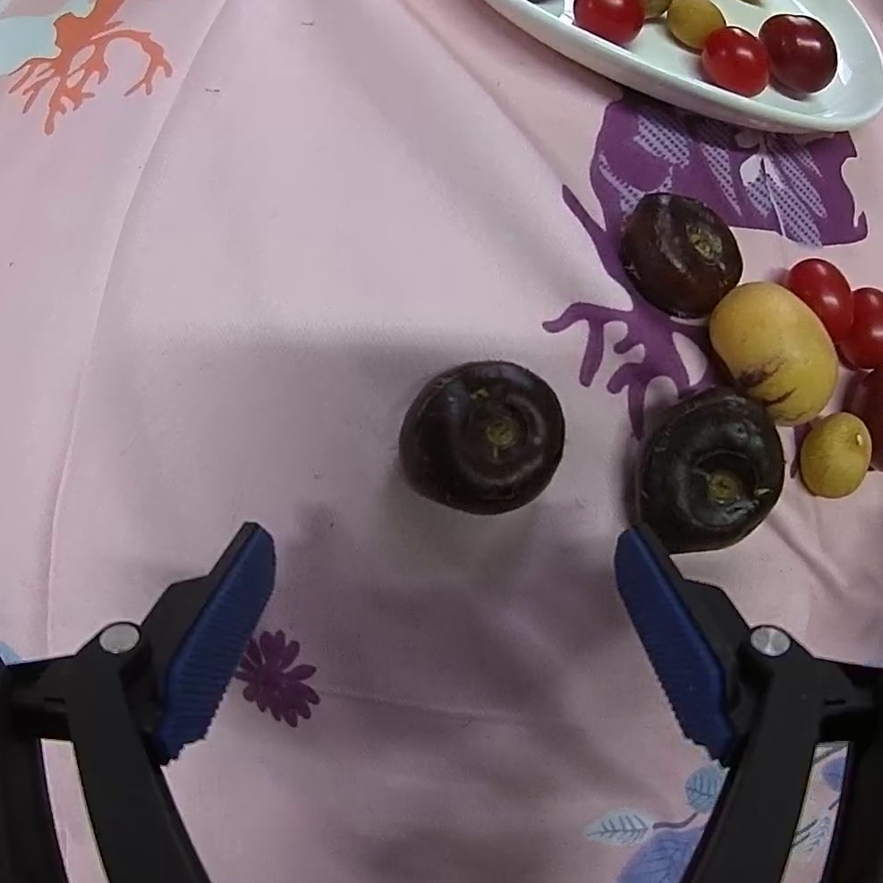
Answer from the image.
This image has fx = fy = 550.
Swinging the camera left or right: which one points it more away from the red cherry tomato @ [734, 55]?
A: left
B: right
A: left
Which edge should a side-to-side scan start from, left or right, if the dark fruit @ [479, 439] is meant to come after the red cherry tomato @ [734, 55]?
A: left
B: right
B: right
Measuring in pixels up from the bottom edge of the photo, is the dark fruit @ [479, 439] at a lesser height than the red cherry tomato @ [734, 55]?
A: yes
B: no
A: yes
